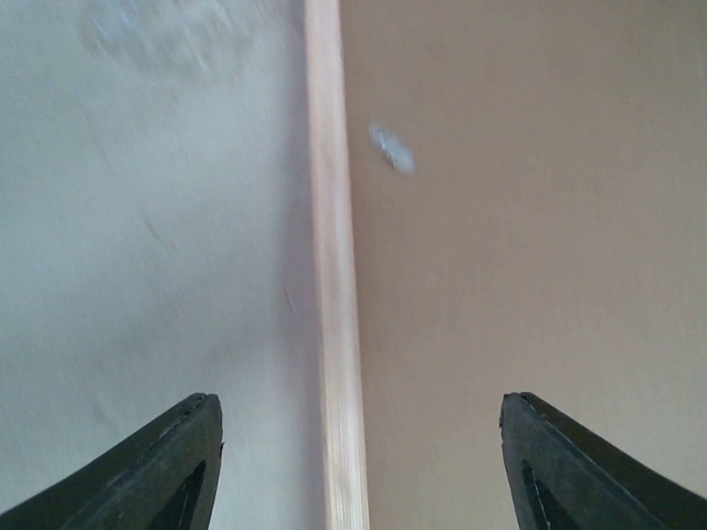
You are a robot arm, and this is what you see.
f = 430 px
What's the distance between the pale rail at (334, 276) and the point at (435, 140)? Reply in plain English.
About 7.9cm, straight-line.
